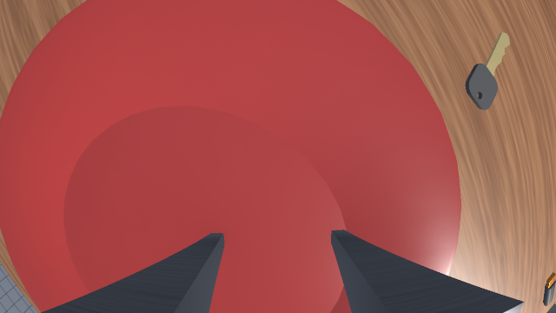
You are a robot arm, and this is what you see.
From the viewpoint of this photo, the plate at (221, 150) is ten centimetres away.
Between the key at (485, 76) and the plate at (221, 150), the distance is thirteen centimetres.
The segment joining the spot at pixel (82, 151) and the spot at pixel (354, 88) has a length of twelve centimetres.
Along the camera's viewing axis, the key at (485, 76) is ten centimetres out.
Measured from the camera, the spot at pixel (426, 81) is ten centimetres away.
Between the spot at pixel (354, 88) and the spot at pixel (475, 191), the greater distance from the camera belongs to the spot at pixel (475, 191).
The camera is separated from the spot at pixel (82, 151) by ten centimetres.
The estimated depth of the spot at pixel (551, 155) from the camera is twelve centimetres.
